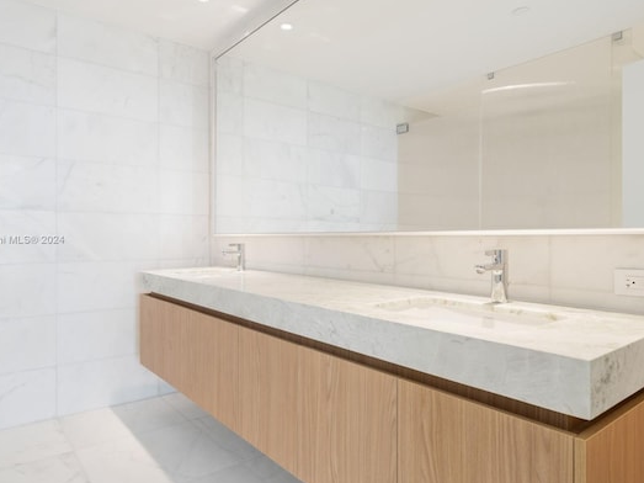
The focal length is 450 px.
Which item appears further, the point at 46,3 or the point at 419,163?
the point at 46,3

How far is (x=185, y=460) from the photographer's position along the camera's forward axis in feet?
6.84

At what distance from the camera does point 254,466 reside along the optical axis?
204 cm

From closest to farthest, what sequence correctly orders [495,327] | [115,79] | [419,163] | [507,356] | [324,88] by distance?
[507,356] < [495,327] < [419,163] < [324,88] < [115,79]

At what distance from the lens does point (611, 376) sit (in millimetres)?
867

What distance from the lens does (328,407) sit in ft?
4.32

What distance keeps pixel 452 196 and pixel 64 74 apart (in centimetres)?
224

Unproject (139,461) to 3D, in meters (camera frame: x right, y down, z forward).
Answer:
(-0.85, 1.02, 2.05)

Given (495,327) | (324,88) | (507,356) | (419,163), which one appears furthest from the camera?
(324,88)

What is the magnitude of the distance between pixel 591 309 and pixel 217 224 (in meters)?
2.26

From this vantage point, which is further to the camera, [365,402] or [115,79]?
[115,79]

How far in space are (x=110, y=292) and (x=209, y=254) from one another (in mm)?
708

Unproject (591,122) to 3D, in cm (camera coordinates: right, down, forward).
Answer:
(78, -34, 134)

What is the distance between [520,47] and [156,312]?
2.04 metres

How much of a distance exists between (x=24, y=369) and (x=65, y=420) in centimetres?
37

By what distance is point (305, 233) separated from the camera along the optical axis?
94.1 inches

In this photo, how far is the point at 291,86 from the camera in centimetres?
245

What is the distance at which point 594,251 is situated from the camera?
1.37 meters

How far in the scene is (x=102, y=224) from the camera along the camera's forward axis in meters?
2.64

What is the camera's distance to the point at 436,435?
1039 mm

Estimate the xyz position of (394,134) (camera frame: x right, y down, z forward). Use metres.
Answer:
(0.30, -0.44, 1.88)

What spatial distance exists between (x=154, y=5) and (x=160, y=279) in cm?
150
